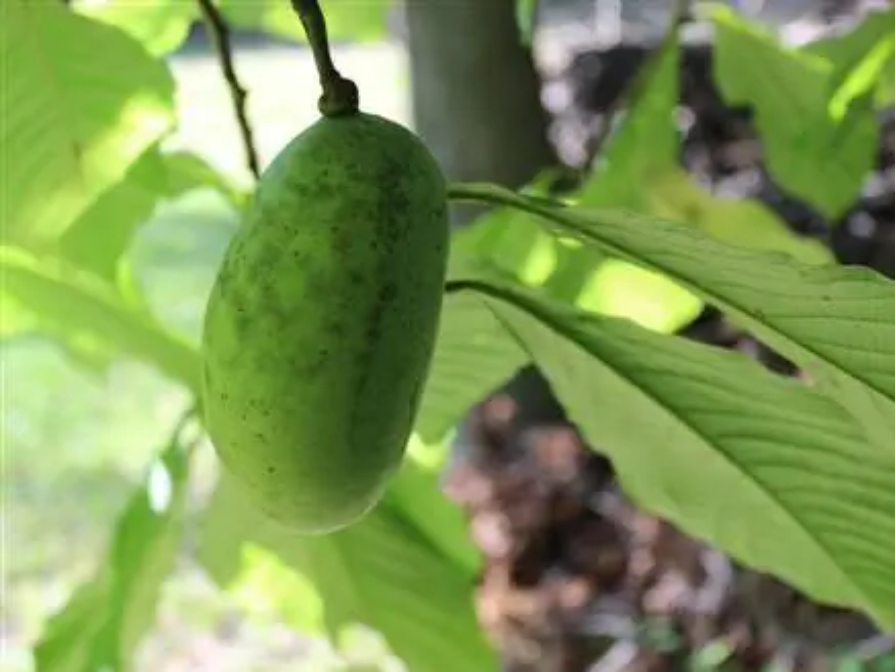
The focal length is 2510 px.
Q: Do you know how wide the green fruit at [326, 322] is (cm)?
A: Roughly 5.2 centimetres.
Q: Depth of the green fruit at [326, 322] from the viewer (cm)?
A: I'd say 57.0 centimetres.
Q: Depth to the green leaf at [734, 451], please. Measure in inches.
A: Roughly 29.7 inches from the viewpoint.
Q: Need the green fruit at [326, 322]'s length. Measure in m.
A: Somewhere around 0.096 metres.
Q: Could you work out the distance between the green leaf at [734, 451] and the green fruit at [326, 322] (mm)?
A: I'd say 217 millimetres.
